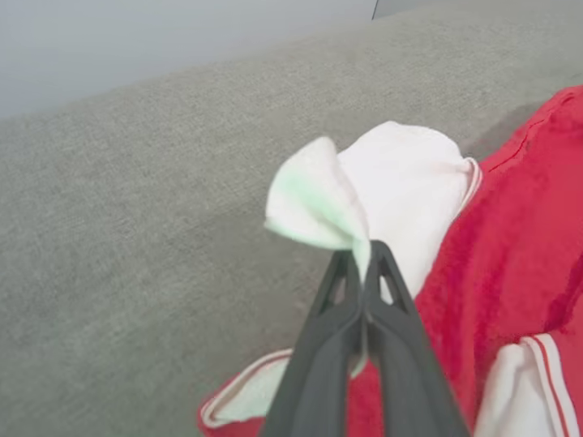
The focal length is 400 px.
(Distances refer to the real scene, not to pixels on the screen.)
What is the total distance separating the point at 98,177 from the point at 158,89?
0.085 m

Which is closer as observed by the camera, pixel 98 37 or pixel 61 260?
pixel 61 260

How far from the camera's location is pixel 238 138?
0.286 metres

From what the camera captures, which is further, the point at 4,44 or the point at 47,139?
the point at 4,44

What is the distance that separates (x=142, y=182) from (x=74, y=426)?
0.131 meters

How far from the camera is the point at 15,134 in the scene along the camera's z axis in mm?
282

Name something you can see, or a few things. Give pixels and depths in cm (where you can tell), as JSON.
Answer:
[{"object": "pale wall", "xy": [94, 3], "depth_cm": 37.5}, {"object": "white cloth", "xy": [386, 181]}]

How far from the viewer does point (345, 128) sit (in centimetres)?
29.7

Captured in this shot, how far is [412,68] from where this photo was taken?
1.157 feet

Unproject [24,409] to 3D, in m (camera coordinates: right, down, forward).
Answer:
(-0.112, 0.080, 0.194)

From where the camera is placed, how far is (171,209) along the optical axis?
250 mm

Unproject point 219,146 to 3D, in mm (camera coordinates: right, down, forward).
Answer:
(-48, -50, 282)

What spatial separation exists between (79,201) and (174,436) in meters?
0.141

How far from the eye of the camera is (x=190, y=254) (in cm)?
23.4

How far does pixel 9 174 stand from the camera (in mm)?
263

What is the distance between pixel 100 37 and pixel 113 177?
21.8 cm

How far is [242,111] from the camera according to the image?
302 mm

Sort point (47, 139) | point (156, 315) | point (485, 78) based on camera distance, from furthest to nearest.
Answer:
1. point (485, 78)
2. point (47, 139)
3. point (156, 315)
